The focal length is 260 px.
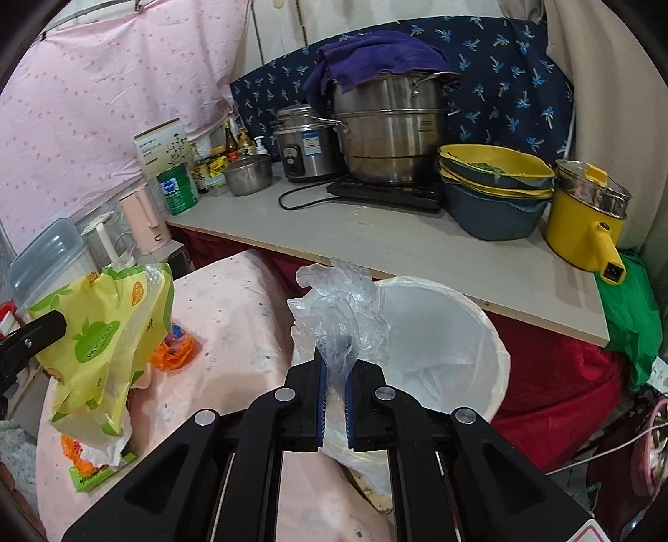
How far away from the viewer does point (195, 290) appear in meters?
0.474

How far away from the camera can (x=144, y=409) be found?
0.875 feet

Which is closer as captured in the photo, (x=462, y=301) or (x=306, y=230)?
(x=462, y=301)

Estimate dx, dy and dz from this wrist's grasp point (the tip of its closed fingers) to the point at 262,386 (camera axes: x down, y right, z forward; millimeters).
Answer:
(92, -90, 158)

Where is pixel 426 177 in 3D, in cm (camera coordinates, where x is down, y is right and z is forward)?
(-23.3, 20.6, 53.1)

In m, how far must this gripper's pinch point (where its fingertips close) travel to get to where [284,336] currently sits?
0.277

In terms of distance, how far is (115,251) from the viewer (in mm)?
676

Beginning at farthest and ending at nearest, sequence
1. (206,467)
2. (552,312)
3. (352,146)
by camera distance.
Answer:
1. (352,146)
2. (552,312)
3. (206,467)

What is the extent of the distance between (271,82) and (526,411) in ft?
4.796

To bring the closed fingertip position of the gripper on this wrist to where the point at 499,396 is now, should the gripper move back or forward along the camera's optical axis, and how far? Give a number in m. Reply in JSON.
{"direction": "forward", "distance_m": 0.075}

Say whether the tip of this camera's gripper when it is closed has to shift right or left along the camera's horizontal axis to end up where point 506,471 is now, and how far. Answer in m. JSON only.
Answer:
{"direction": "right", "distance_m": 0.044}

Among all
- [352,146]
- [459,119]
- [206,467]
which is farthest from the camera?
[459,119]

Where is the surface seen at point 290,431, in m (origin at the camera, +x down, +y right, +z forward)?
(0.045, -0.013, 0.066)

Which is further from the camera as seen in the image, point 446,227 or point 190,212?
point 190,212

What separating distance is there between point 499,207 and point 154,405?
0.604 metres

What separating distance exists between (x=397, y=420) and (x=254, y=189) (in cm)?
88.5

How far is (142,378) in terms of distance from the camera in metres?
0.282

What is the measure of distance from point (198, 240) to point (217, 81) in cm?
80.6

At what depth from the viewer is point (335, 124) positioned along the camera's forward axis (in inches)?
20.80

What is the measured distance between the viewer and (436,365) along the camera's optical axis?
0.397 m

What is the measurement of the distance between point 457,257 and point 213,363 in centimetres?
40.6

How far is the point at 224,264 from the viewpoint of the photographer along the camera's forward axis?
53.3cm

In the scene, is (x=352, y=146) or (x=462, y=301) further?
(x=352, y=146)

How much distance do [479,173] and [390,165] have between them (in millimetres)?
225

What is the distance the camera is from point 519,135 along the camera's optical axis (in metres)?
0.477

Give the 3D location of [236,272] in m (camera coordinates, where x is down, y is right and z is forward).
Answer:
(-0.015, -0.200, 0.497)

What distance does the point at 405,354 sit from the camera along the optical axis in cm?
43.0
